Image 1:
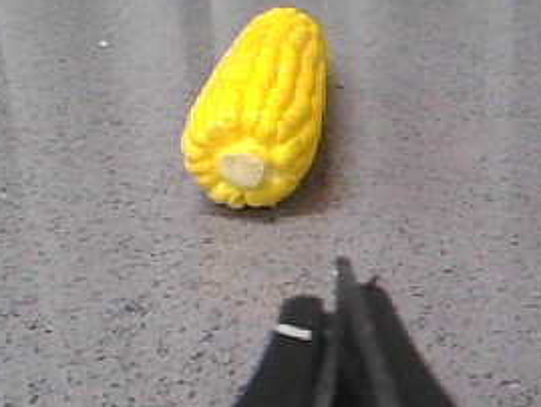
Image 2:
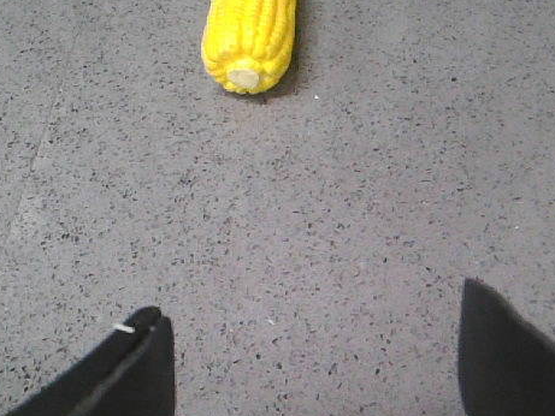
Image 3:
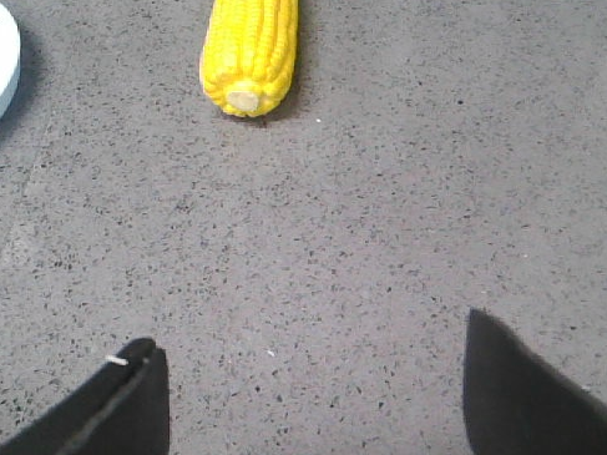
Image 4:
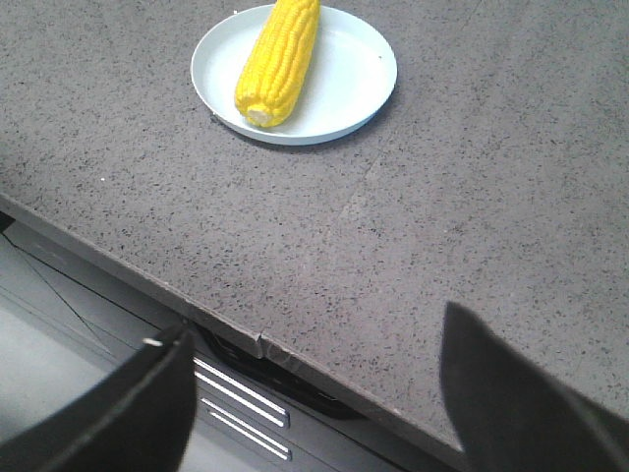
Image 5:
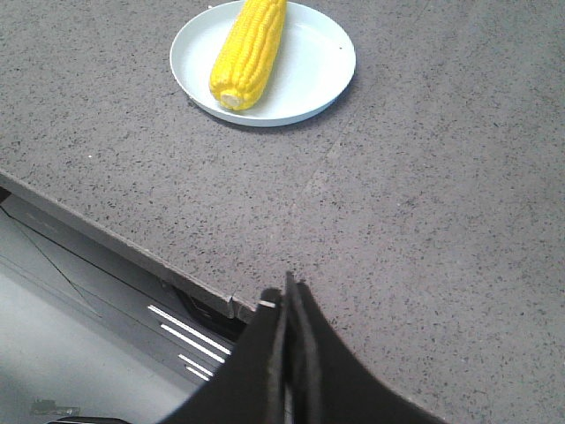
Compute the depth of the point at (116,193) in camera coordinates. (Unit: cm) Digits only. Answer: 36.2
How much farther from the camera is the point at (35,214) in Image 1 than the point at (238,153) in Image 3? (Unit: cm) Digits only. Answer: 5.6
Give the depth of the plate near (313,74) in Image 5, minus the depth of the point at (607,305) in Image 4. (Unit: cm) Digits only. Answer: 11.4
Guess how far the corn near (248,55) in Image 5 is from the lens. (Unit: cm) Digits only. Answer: 39.3
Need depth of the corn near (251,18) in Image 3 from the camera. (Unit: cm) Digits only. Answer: 33.4
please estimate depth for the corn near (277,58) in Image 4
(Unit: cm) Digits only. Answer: 39.6
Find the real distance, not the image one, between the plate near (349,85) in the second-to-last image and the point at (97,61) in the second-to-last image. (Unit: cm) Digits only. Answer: 23.9
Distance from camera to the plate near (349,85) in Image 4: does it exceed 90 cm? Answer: No
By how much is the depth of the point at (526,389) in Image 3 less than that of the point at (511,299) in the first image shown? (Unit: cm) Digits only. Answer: 23.1
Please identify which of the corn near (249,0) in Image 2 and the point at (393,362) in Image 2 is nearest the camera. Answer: point at (393,362) in Image 2
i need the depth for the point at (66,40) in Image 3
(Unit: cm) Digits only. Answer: 39.6
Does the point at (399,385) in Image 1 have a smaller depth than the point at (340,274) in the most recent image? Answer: Yes
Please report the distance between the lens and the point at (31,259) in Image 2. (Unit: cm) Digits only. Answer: 29.8
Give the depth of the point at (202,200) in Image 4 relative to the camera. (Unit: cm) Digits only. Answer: 37.5
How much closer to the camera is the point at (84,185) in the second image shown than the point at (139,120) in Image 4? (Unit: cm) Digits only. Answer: 9.9
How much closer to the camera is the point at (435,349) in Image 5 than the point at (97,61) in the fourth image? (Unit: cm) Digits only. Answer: 16.2
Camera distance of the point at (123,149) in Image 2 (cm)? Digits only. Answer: 33.4
